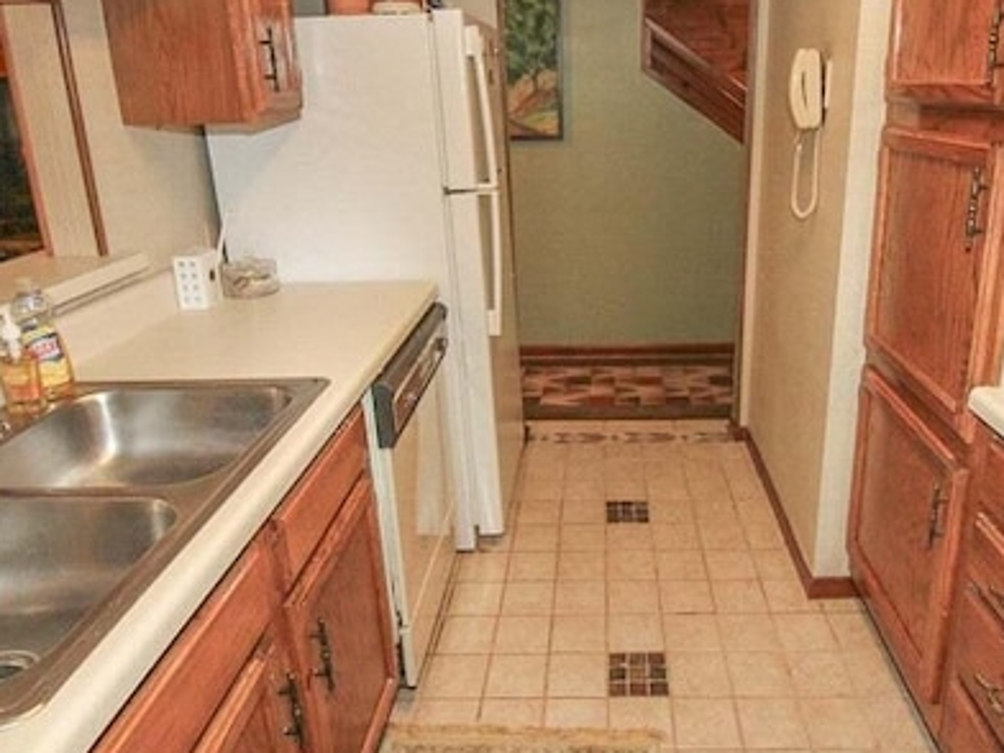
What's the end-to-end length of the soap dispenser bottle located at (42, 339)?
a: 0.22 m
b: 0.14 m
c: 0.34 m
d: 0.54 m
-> a
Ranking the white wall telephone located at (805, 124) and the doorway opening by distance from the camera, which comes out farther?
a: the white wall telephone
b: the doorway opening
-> b
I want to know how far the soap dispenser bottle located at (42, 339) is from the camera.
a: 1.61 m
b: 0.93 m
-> a
